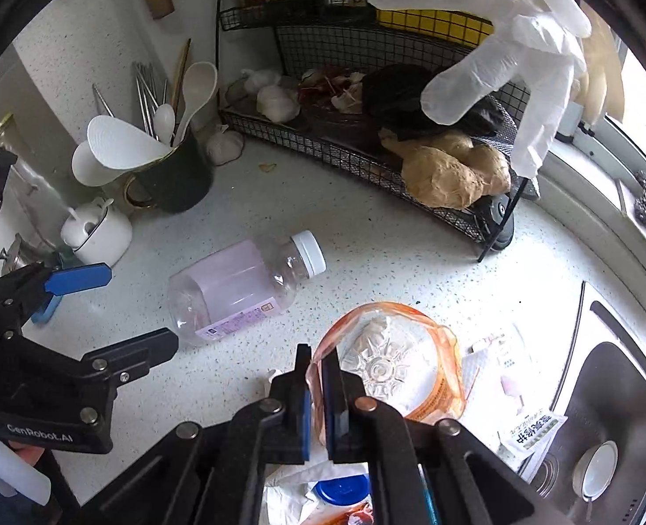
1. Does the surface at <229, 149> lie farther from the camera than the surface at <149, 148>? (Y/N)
Y
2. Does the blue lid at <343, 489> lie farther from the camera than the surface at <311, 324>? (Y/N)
N
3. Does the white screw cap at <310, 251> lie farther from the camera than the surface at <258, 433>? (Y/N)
Y
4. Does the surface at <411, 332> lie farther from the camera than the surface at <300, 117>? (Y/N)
N
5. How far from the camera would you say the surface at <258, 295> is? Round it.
21 cm
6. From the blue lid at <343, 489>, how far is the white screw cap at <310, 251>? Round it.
19 cm
